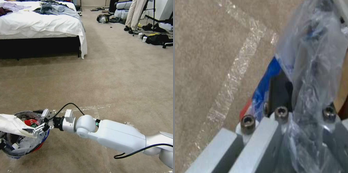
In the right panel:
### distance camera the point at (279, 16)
Around 62.3 centimeters.

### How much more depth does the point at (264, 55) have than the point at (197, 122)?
Something like 11.5 centimeters.

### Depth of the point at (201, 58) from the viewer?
Depth: 49.0 centimeters.

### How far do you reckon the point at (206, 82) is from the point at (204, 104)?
approx 4.9 centimeters

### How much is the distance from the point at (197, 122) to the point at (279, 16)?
Somewhere around 39.9 centimeters.

